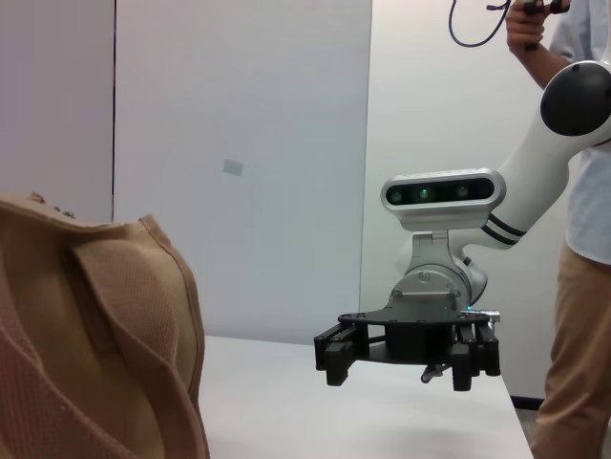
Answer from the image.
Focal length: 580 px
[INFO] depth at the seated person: not in view
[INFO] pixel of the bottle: not in frame
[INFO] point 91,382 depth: 0.283 m
